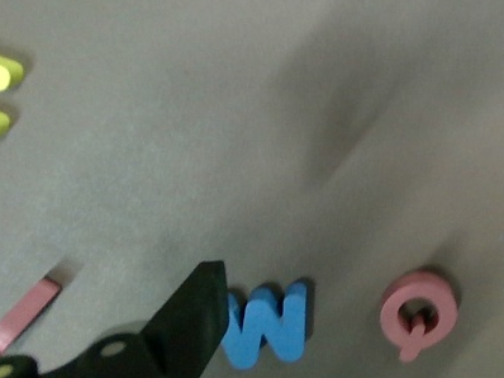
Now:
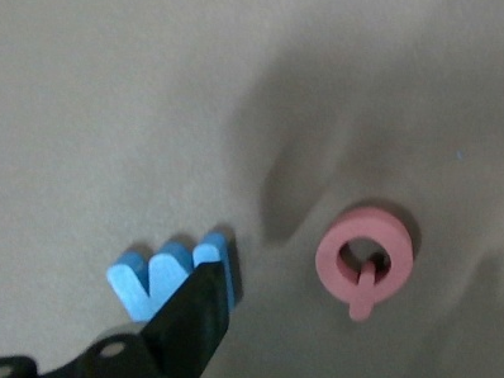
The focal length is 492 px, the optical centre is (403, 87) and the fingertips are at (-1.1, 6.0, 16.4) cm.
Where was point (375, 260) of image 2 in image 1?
[423, 313]
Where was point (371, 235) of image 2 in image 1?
[423, 295]
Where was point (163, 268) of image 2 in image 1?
[258, 312]
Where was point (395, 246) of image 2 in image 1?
[444, 305]
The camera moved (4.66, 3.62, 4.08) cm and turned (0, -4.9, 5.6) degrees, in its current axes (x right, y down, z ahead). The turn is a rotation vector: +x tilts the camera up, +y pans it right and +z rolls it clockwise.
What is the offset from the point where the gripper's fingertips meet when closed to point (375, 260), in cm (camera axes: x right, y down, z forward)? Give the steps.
In image 1: (423, 313)
Lens distortion: small
Corrected for the turn = (423, 313) rotated by (0, 4.9, -5.6) degrees = (488, 310)
Disparity in x = 488 - 375 = 113 px
Pixels from centre = 488 - 403 = 85 px
Depth = (focal length · move right - pixels from centre · move ahead) / disparity = (492 · 4.66 - 85 · 4.08) / 113 = (2292.72 - 346.8) / 113 = 1945.92 / 113 = 17.2 cm
Right of the camera = (x - centre x) · depth / focal length = (375 - 403) · 17.2 / 492 = -1.0 cm
Down from the camera = (y - centre y) · depth / focal length = (260 - 87) · 17.2 / 492 = 6.0 cm
From the fingertips = (right, down, depth) - fingertips = (-1.0, 6.0, 17.2) - (-1.1, 6.0, 16.4) = (0.1, 0.0, 0.8) cm
Would closing now pinch that exact spot? maybe
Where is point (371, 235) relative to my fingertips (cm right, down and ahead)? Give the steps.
In image 1: (423, 295)
Lens distortion: small
Corrected for the turn = (423, 295) rotated by (0, 4.9, -5.6) degrees = (486, 292)
Disparity in x = 486 - 371 = 115 px
Pixels from centre = 486 - 403 = 83 px
Depth = (focal length · move right - pixels from centre · move ahead) / disparity = (492 · 4.66 - 83 · 4.08) / 115 = (2292.72 - 338.64) / 115 = 1954.08 / 115 = 17.0 cm
Right of the camera = (x - centre x) · depth / focal length = (371 - 403) · 17.0 / 492 = -1.1 cm
Down from the camera = (y - centre y) · depth / focal length = (235 - 87) · 17.0 / 492 = 5.1 cm
From the fingertips = (right, down, depth) - fingertips = (-1.1, 5.1, 17.0) - (-1.1, 6.0, 16.4) = (0.0, -0.9, 0.6) cm
Would closing now pinch that exact spot? maybe
